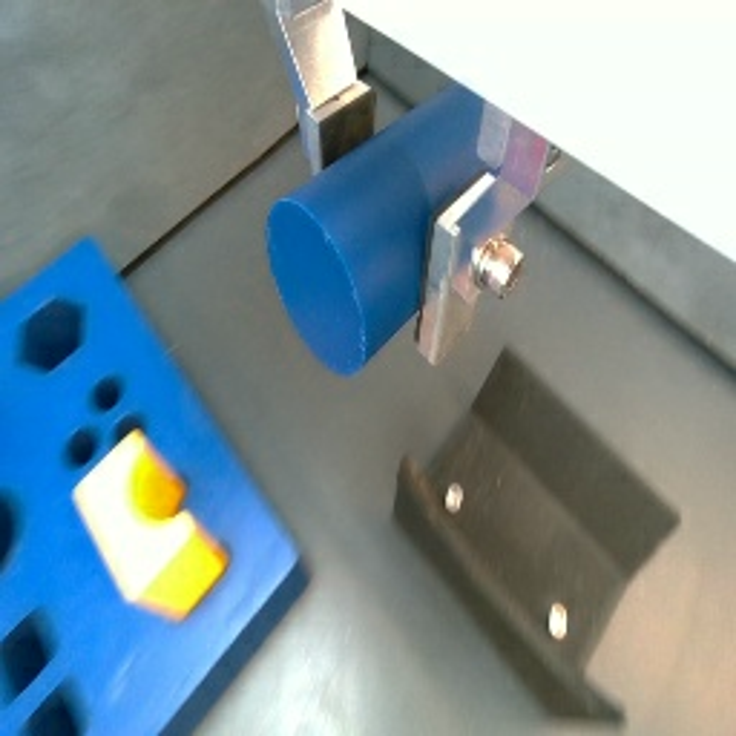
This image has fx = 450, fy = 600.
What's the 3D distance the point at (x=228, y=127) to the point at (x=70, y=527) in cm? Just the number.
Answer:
26.3
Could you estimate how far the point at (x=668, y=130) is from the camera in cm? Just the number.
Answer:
6.1
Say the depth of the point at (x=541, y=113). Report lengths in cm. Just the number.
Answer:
7.4
